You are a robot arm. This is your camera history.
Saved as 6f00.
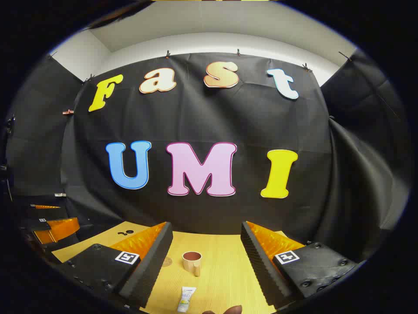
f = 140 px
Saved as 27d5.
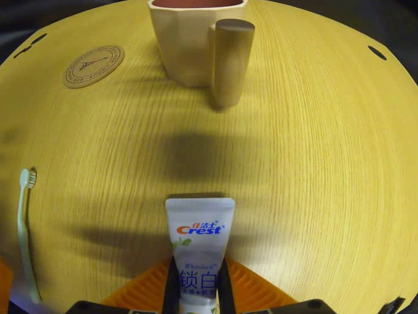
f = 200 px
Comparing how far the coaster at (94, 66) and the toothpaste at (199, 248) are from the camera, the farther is the coaster.
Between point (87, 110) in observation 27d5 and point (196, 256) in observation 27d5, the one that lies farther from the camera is point (87, 110) in observation 27d5.
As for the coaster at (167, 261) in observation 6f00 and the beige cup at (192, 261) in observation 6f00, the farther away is the coaster.
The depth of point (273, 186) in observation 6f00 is 70 centimeters.
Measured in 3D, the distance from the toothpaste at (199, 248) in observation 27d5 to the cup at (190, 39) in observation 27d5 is 17 centimeters.
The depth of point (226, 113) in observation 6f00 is 70 centimeters.
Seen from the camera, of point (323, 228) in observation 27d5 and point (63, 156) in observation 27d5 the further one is point (63, 156) in observation 27d5.
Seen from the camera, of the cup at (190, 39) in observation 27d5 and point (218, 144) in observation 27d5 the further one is point (218, 144) in observation 27d5.
